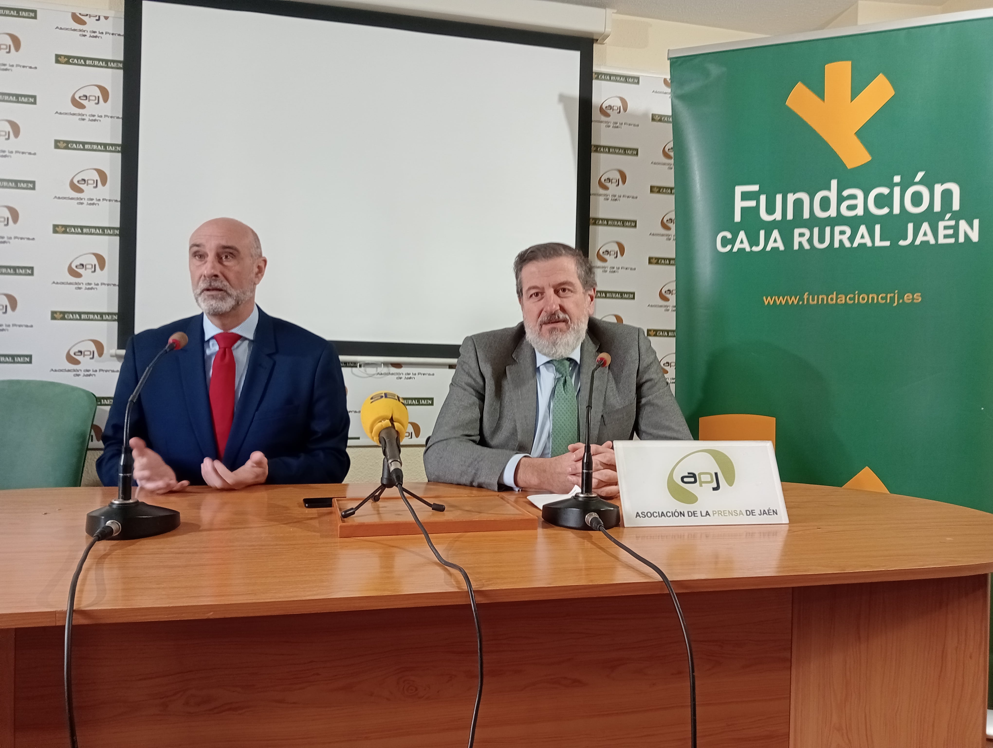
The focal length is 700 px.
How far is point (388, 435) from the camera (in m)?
1.247
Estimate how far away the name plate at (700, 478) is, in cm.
140.1
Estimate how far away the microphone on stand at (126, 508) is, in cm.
119.2
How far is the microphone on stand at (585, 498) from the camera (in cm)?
134.1
